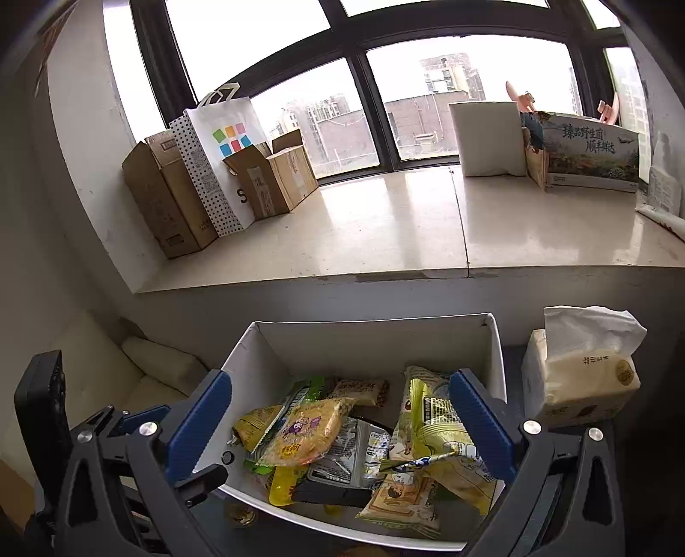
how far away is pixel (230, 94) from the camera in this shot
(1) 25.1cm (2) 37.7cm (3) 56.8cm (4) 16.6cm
3
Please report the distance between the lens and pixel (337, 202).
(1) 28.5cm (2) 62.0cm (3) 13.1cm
2
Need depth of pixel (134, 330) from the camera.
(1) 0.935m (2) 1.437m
1
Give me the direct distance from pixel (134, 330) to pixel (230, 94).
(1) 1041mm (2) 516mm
1
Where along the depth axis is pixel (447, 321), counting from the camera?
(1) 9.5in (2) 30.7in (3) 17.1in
1
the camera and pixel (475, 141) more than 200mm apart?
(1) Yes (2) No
1
